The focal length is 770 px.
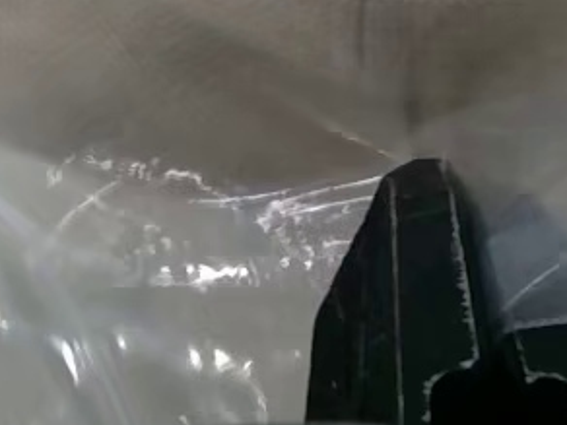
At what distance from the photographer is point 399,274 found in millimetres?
72

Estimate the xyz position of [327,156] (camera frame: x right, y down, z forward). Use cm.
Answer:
(0.6, -0.8, 10.8)

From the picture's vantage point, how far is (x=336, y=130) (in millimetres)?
105

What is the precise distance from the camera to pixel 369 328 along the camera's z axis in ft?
0.22

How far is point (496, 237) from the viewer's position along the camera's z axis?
78 mm

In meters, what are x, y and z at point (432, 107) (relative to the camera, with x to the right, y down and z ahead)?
(0.020, -0.014, 0.099)

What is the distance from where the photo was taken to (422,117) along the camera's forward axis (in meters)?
0.10

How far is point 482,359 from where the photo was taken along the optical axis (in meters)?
0.06

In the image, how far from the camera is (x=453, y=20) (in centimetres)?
8.9

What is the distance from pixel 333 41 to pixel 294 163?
0.87 inches

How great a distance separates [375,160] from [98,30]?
0.04m

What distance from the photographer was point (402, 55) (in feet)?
0.30

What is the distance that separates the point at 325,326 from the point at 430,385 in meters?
0.02

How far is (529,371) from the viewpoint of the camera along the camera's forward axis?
0.205 ft

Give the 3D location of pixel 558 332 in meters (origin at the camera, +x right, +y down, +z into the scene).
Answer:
(0.024, 0.011, 0.066)
